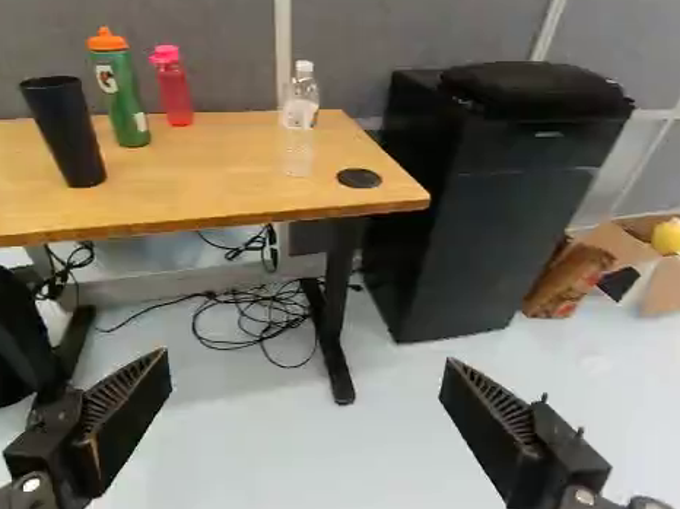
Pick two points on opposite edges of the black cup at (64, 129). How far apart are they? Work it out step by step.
Actual span ≈ 7.9 cm
Opposite edges: (45, 139), (89, 118)
Span in the image = sqrt((89 - 45)^2 + (139 - 118)^2) = 49 px
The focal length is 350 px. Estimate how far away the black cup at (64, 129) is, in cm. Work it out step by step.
Depth = focal length * actual span / span in the image = 350 * 7.9 / 49 = 56.4 cm
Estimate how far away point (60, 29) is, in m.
0.85
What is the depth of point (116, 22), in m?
0.87
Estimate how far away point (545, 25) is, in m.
1.10
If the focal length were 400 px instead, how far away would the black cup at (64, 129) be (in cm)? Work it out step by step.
Depth = focal length * actual span / span in the image = 400 * 7.9 / 49 = 64.5 cm
